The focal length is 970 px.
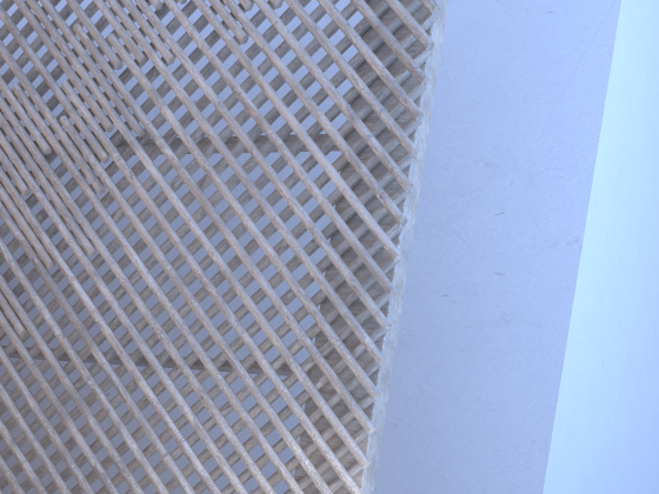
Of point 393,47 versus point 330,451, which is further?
point 393,47

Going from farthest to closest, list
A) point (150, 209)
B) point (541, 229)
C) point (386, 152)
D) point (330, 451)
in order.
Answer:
point (541, 229) > point (150, 209) > point (386, 152) > point (330, 451)

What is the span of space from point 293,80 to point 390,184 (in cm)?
48

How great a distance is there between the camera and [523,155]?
14.5ft

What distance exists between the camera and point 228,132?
12.5 ft

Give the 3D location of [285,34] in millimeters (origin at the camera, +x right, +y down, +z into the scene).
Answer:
(-150, -656, 3774)

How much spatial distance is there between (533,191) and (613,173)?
444 mm

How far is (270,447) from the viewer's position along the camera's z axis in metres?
3.25

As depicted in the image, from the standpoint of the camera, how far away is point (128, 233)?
12.5 feet

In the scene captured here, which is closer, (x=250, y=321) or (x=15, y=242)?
(x=15, y=242)

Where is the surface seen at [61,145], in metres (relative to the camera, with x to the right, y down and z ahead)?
(-1.01, -0.35, 4.05)

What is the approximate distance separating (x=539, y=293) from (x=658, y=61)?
63.8 inches

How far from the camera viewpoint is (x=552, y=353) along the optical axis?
4.05 meters

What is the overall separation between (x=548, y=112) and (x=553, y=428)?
1.30 meters

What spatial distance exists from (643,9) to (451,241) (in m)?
1.31

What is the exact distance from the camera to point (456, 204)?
14.7ft

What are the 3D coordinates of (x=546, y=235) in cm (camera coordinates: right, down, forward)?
(88, -3, 425)

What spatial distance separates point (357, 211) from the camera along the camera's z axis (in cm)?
345

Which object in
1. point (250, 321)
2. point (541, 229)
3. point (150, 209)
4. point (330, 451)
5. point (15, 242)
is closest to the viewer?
point (330, 451)

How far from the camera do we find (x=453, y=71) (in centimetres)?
473

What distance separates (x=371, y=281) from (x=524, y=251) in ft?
3.57

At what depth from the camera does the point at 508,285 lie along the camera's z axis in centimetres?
424

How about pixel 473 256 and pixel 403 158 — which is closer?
pixel 403 158
